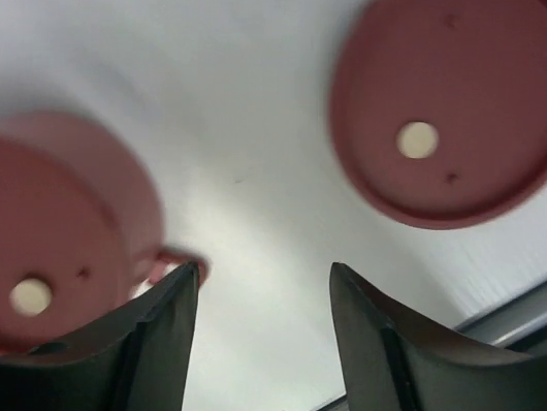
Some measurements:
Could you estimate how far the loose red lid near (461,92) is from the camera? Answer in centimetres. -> about 23.4 centimetres
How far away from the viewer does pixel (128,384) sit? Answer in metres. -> about 0.075 metres
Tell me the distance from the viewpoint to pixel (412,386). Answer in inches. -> about 2.7 inches
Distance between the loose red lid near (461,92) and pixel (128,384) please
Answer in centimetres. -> about 23.1 centimetres
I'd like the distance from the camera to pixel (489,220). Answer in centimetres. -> about 25.2 centimetres
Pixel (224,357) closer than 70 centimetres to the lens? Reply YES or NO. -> YES
